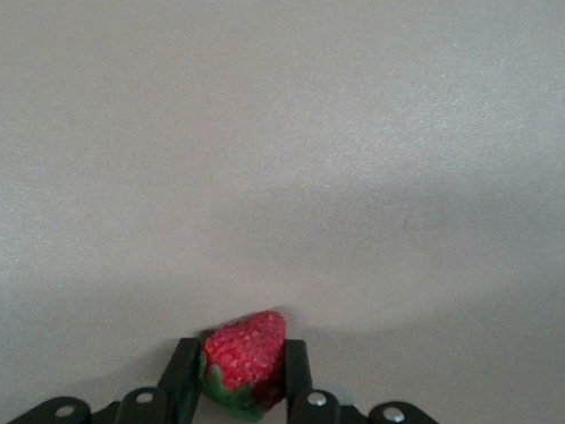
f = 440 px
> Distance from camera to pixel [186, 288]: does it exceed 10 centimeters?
yep
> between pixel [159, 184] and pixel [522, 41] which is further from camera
That's pixel [522, 41].
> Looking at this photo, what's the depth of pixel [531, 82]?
It's 18.8 centimeters away.
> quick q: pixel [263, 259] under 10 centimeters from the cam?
nope
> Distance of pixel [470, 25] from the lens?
Maybe 18.4 centimeters.
